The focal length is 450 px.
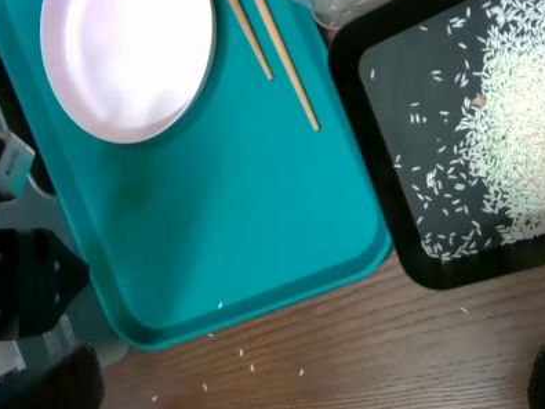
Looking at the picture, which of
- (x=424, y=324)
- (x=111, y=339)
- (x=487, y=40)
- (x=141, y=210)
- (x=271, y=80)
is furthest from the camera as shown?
(x=111, y=339)

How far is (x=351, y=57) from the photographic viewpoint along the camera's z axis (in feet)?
1.051

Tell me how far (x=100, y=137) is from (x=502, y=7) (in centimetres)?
34.5

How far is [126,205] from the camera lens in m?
0.441

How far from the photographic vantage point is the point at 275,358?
393 mm

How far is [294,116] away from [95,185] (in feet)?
0.724

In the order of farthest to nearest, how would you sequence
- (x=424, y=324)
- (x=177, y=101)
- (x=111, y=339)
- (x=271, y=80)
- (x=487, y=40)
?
(x=111, y=339) → (x=177, y=101) → (x=271, y=80) → (x=424, y=324) → (x=487, y=40)

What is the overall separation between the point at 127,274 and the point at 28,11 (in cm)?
27.6

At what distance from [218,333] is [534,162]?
11.77 inches

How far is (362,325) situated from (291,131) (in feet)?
0.538

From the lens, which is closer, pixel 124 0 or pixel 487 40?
pixel 487 40

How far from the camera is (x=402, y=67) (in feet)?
1.020

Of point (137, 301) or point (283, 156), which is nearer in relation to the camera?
point (283, 156)

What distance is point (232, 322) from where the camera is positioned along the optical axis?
0.396m

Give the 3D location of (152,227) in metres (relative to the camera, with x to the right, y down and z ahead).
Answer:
(-0.111, 0.021, 0.431)

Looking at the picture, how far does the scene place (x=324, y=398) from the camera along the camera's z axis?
0.377 m

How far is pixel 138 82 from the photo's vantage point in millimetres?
411

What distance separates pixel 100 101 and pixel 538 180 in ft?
1.236

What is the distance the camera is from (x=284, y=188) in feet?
1.199

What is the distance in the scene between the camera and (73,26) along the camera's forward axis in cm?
43.3

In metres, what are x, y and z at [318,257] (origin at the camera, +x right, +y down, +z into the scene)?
(0.038, 0.043, 0.361)

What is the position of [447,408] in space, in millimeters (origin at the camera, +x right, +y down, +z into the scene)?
(134, 156, 331)

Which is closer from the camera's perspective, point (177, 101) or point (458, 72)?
point (458, 72)
